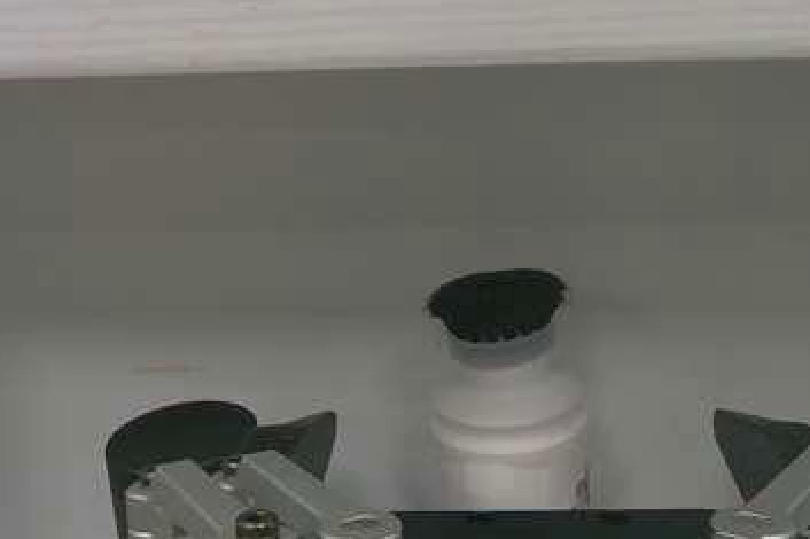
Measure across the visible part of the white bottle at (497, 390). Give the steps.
True span ≈ 3.5 cm
Opposite edges: (438, 393), (582, 388)
Apparent span = √((582 − 438)² + (393 − 388)²) = 144 px
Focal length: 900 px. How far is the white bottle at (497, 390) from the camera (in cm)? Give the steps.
Distance = focal length × true span / apparent span = 900 × 3.5 / 144 = 21.9 cm
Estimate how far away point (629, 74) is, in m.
0.238
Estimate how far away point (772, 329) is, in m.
0.252
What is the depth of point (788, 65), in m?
0.235
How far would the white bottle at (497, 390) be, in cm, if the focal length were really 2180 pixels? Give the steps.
Distance = focal length × true span / apparent span = 2180 × 3.5 / 144 = 53.0 cm
